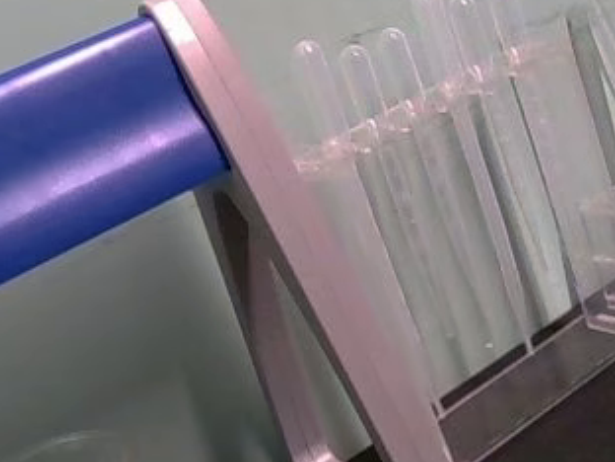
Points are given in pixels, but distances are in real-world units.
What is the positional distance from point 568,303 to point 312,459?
0.781 ft

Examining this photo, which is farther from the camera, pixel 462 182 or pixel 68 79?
pixel 462 182

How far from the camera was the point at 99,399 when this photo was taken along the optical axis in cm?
47.2

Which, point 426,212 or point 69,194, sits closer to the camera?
point 69,194

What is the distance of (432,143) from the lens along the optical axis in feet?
1.773

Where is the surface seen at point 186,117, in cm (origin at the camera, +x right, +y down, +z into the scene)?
(-4.8, -4.5, 30.3)

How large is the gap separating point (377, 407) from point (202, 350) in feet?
0.622

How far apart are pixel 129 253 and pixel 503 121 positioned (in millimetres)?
282

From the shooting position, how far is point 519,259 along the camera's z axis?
1.920ft

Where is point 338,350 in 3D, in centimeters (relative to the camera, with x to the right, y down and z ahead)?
(1.2, 5.0, 32.8)

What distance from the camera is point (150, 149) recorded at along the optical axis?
11.66 inches

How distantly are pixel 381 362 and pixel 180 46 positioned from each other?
0.155m

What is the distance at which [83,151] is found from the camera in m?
0.286

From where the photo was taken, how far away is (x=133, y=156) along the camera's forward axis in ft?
0.962

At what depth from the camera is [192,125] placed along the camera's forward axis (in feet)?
0.996

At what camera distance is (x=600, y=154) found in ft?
1.947

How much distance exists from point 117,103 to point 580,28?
442 mm

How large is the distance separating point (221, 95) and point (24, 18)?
0.206m

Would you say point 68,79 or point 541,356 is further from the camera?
point 541,356

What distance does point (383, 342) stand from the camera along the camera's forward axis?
33.5cm

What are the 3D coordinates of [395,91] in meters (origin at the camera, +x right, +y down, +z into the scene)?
(0.059, -0.095, 0.533)
